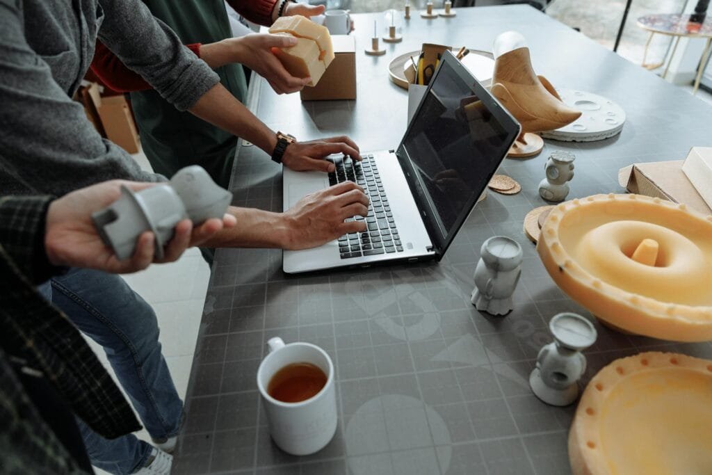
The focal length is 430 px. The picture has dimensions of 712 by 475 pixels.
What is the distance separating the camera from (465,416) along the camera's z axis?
0.58 m

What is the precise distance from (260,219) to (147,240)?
373mm

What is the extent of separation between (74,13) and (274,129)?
613 millimetres

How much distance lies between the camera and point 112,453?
1040 mm

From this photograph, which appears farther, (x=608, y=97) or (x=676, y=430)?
(x=608, y=97)

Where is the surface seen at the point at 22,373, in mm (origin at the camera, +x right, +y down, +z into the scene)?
(-350, 142, 454)

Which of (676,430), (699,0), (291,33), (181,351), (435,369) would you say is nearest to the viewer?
(676,430)

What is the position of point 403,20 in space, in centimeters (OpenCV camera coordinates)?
(23, -105, 209)

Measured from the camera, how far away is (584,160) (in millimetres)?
1087

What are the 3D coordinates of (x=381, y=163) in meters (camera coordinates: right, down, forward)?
(0.06, -0.18, 1.06)

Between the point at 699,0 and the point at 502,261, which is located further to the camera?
the point at 699,0

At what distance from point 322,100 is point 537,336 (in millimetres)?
1056

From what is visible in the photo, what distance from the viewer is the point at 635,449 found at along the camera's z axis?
0.49 meters

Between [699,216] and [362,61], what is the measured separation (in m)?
1.32

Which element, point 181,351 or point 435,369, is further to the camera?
point 181,351

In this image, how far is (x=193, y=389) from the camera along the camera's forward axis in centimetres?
62

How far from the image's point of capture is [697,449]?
1.62 feet

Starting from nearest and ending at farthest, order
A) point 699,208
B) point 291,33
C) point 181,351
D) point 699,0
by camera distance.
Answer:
point 699,208 → point 291,33 → point 181,351 → point 699,0

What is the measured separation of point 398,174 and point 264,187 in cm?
33

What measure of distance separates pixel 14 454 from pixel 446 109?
831 millimetres

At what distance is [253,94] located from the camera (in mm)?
1515

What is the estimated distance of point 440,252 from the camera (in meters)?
0.79

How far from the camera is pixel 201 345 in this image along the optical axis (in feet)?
2.25
